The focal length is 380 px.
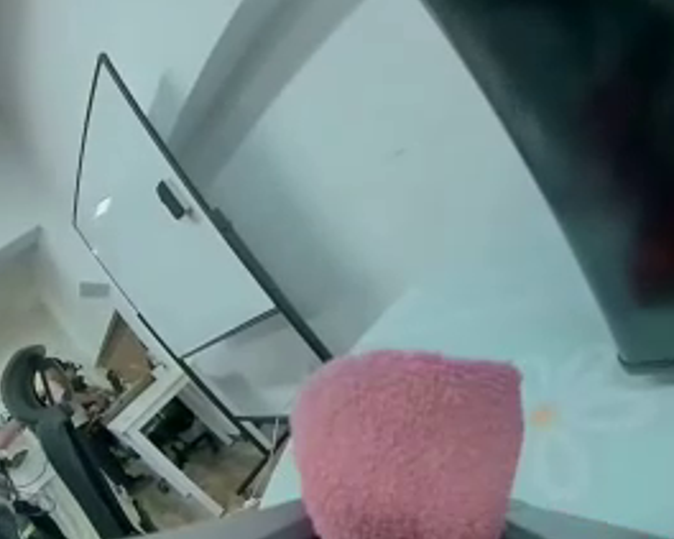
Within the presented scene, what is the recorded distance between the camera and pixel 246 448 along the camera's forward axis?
244.9 cm

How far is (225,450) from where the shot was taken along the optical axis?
266.1 cm

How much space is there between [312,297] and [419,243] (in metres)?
0.55

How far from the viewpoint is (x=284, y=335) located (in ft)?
5.41

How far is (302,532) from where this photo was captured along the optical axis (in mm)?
69

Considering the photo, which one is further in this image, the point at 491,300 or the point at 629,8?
the point at 491,300

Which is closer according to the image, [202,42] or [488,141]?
[488,141]

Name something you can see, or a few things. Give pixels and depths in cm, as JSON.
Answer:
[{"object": "pink cloth", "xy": [407, 524], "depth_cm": 6.2}]

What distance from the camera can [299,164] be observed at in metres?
1.12

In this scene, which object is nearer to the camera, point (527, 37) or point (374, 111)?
point (527, 37)

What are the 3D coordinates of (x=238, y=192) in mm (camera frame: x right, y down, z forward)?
(-347, -269, 1358)

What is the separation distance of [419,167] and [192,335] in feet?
3.85

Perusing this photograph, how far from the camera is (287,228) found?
51.42 inches

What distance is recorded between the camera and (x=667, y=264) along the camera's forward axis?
0.15 meters

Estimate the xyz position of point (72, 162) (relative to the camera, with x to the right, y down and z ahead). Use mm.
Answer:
(-1344, -547, 1802)

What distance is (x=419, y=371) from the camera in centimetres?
7.3

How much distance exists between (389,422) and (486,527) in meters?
0.03

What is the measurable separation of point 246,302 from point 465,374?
1.11 meters
